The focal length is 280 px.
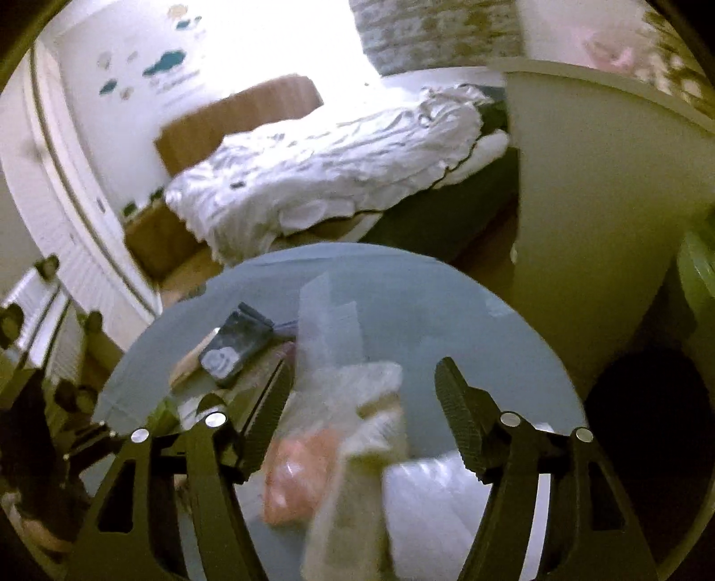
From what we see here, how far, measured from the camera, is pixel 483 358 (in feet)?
0.647

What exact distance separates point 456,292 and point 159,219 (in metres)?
2.109

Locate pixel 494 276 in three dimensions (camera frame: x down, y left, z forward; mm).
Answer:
(-79, -494, 921)

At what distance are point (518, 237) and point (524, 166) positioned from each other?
17.7 cm

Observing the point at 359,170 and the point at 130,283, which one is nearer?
the point at 359,170

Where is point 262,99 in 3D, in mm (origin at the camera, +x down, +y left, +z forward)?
(-1808, 879, 1914)

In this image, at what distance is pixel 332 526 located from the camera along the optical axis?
125 millimetres

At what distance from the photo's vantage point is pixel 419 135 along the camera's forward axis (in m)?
0.913

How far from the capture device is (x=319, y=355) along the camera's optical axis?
0.246 m

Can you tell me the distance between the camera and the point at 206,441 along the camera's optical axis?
6.3 cm

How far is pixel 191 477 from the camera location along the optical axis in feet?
0.162

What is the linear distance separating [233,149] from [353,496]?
227.4 centimetres

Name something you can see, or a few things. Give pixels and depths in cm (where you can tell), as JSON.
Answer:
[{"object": "black bin", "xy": [648, 425]}, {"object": "blurred orange packet", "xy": [300, 474], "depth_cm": 14.8}]

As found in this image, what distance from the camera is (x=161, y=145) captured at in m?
1.573

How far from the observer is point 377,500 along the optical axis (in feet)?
0.437

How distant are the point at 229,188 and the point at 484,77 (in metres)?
1.623

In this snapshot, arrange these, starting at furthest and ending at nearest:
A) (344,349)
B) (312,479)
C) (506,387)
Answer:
(344,349) > (506,387) > (312,479)

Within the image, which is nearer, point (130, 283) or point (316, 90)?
point (130, 283)
